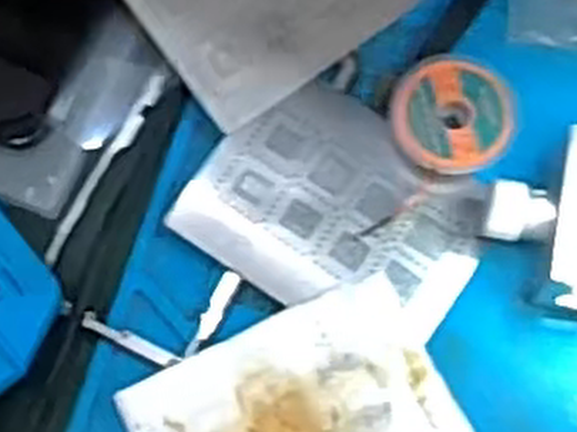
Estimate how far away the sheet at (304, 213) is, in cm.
40.3
